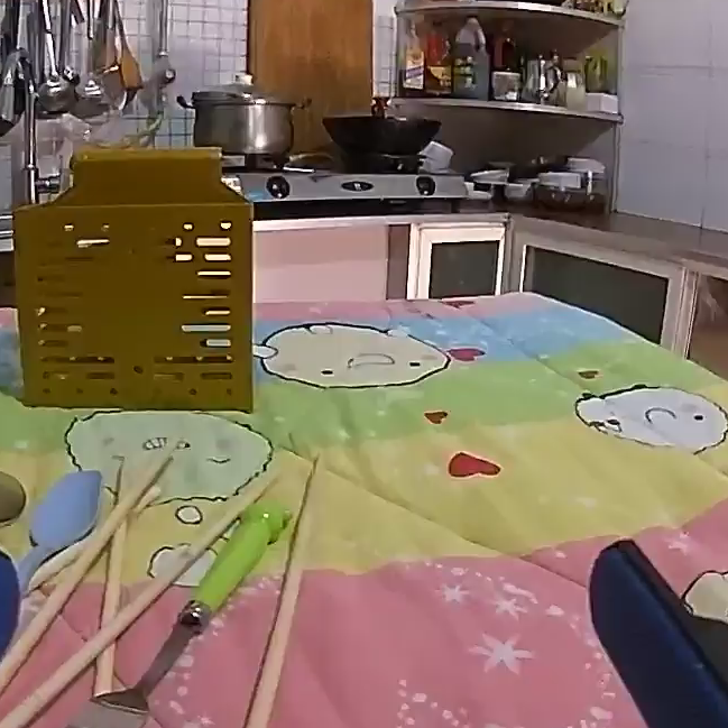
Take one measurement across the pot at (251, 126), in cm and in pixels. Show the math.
Real size: about 28.3 cm
Edge pixels: (180, 103), (293, 135)
Apparent size = sqrt((293 - 180)^2 + (135 - 103)^2) = 117 px
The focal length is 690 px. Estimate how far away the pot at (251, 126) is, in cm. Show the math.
Depth = focal length * real size / apparent size = 690 * 28.3 / 117 = 166.9 cm
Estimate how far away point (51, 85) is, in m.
1.550
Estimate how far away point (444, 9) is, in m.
2.026
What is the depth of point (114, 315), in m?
0.420
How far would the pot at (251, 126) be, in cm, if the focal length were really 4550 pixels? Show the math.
Depth = focal length * real size / apparent size = 4550 * 28.3 / 117 = 1100.6 cm
